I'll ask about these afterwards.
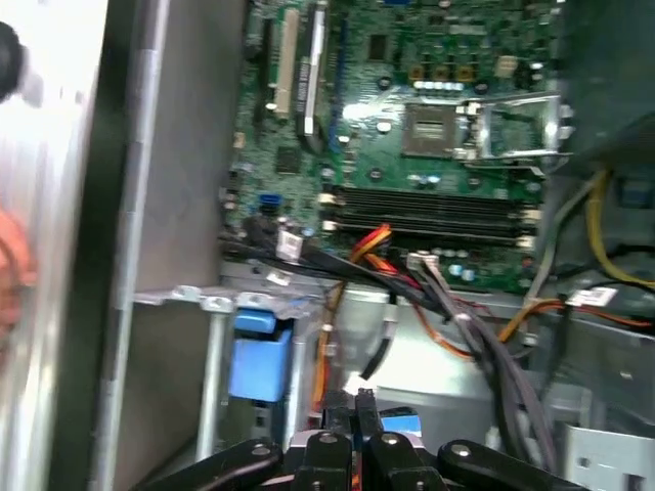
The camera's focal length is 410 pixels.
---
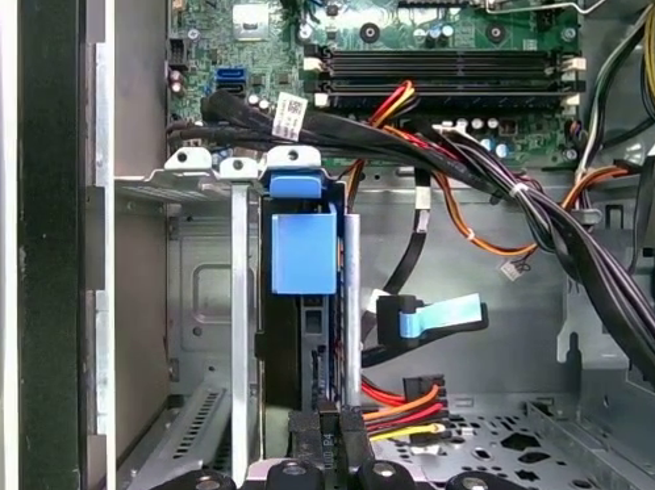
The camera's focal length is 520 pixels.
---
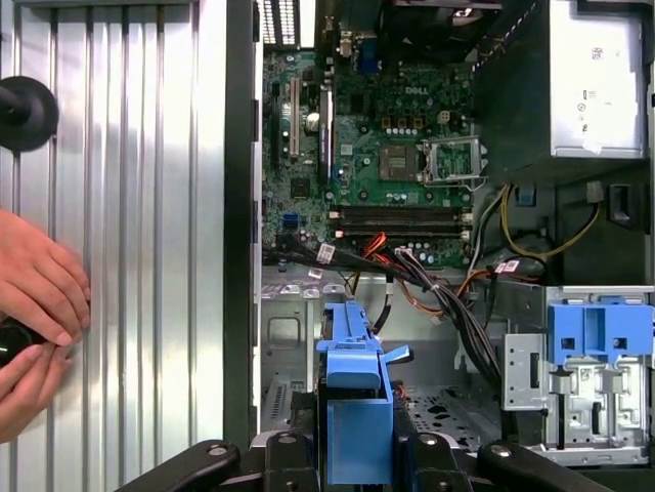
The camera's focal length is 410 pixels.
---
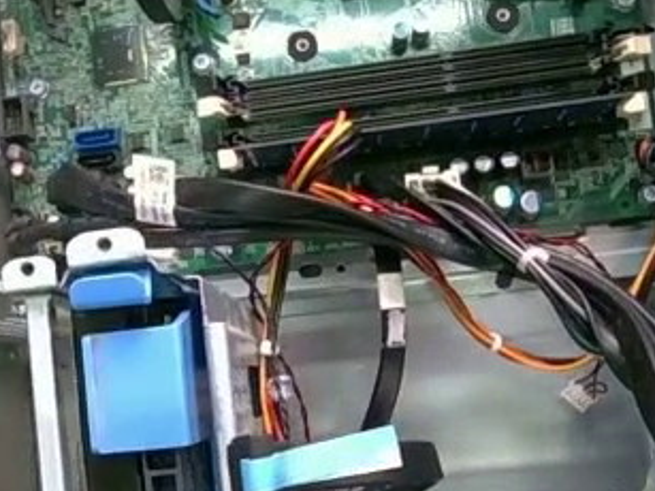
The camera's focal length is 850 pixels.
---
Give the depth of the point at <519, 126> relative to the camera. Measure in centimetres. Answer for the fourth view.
The point at <519, 126> sits about 30.9 cm away.
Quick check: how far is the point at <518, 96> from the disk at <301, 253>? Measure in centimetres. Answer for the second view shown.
18.5 cm or so.
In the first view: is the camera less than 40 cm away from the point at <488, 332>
Yes.
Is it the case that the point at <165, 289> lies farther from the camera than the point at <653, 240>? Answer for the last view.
No.
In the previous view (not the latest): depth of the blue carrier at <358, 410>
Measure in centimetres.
About 12.8 cm.
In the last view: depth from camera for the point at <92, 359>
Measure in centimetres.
About 17.7 cm.
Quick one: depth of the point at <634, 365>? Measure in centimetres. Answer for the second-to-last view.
Close to 32.2 cm.
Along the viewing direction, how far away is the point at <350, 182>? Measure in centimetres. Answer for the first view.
That's 32.1 cm.
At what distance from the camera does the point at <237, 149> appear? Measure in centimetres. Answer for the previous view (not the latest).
That's 29.5 cm.
